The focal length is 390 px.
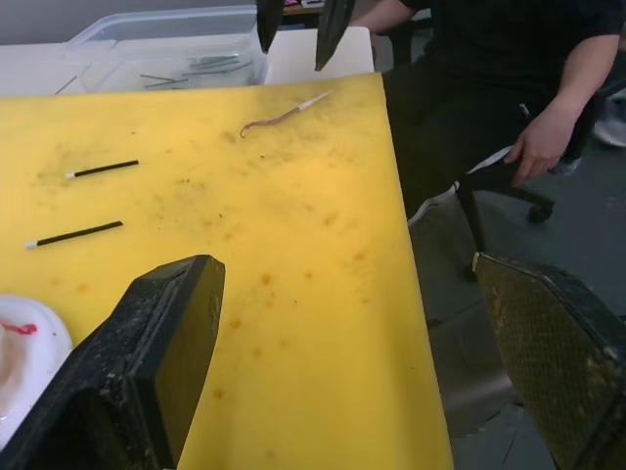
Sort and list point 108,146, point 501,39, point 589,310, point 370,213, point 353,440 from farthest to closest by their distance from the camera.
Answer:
point 501,39 > point 108,146 > point 370,213 > point 353,440 > point 589,310

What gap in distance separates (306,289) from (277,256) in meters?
0.031

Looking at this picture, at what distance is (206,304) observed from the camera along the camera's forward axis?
86 millimetres

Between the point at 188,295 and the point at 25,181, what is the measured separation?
1.004 ft

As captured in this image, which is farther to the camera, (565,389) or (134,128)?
(134,128)

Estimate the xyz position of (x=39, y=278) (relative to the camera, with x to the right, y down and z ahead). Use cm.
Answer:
(-16.0, 2.7, 22.9)

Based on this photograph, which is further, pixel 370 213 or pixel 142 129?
pixel 142 129

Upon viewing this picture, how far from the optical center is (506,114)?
87.2 cm

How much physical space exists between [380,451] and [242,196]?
180 mm

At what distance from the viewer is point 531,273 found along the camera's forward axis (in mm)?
79

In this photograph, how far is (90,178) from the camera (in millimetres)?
297

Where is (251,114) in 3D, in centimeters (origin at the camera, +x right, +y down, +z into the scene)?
(-5.1, -10.6, 34.7)

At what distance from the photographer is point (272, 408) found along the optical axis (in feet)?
0.543

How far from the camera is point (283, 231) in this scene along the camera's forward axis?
0.798 feet

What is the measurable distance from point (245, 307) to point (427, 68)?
0.894 meters

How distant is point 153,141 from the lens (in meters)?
0.327

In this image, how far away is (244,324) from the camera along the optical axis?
19.7 cm

